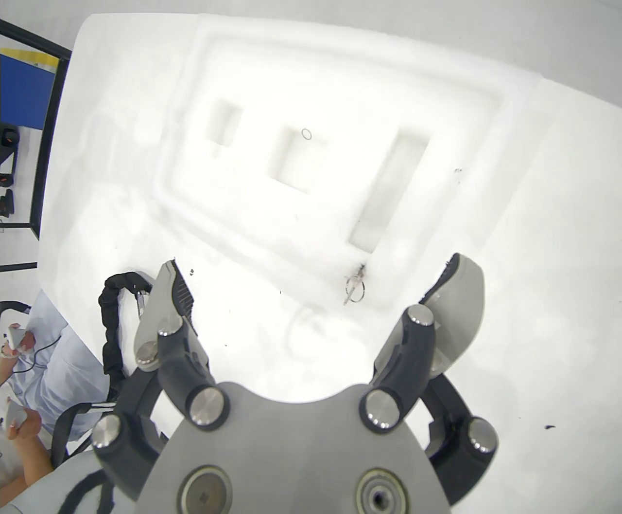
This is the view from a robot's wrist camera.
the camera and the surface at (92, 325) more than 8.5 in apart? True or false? true
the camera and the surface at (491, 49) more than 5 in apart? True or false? true
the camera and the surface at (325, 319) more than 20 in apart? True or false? false
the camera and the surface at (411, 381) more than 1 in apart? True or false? true
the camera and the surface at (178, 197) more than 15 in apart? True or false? false
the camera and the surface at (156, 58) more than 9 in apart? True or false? true
